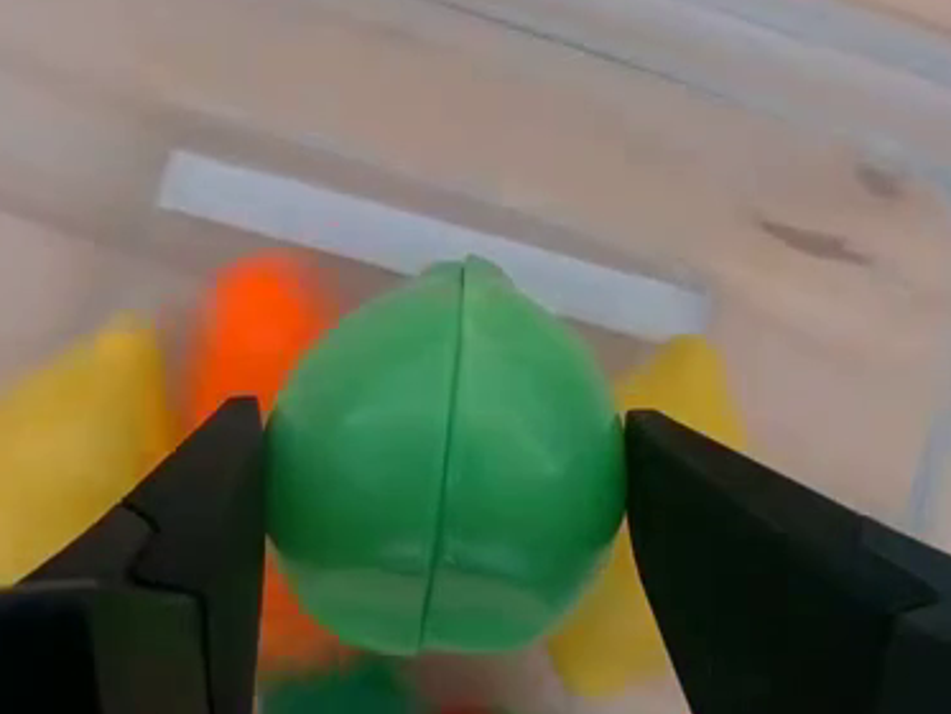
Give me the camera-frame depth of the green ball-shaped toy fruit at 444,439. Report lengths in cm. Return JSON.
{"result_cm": 9.3}
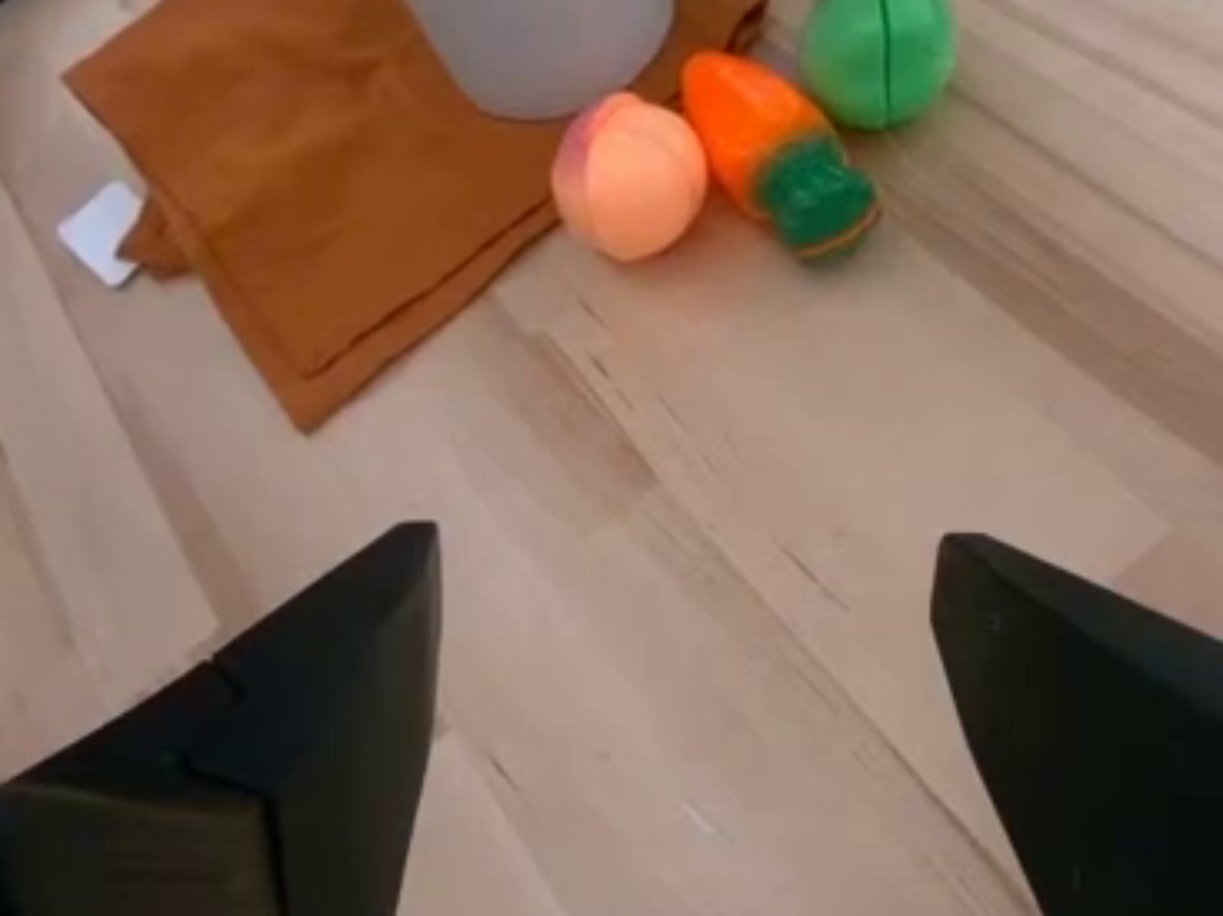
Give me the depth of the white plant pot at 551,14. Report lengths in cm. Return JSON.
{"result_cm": 37.0}
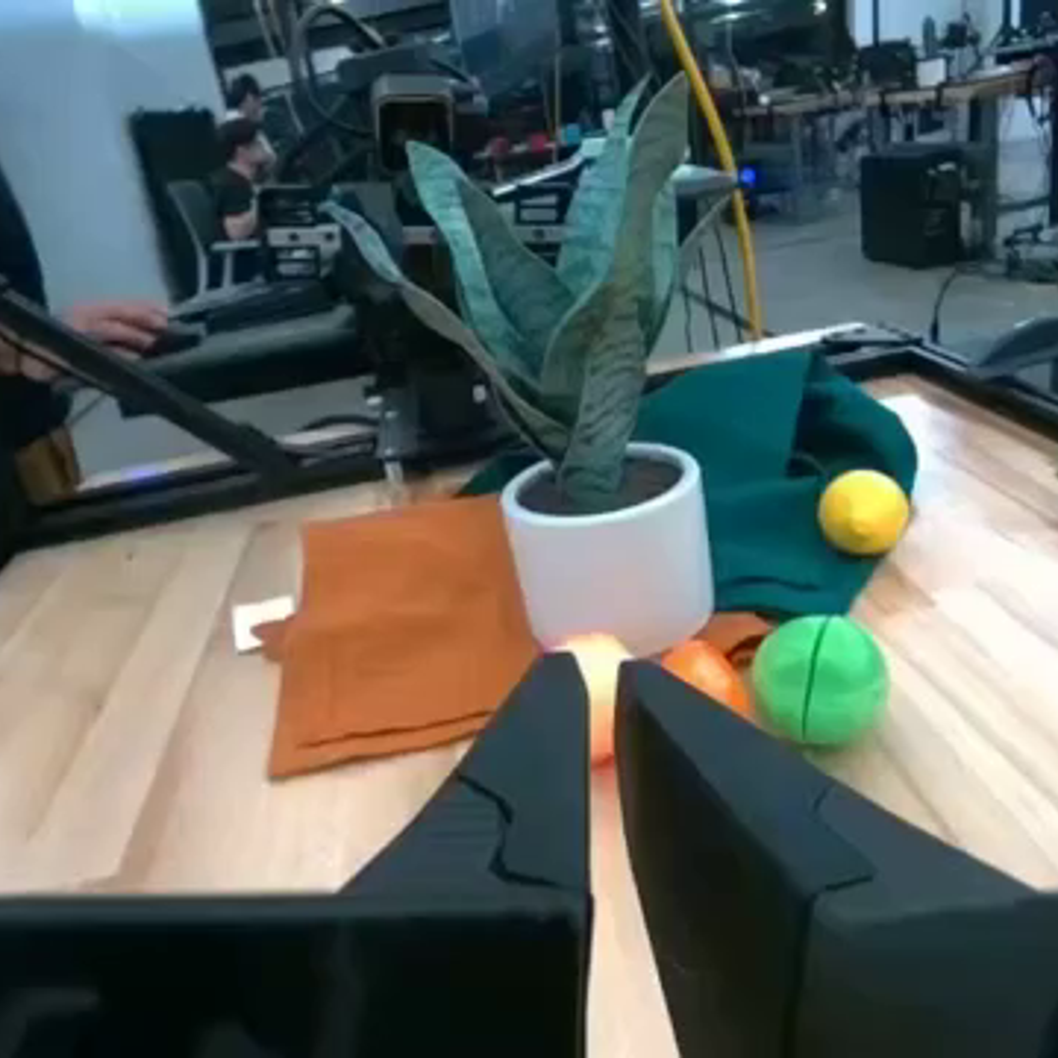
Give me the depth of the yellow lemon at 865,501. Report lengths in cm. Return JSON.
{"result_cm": 48.5}
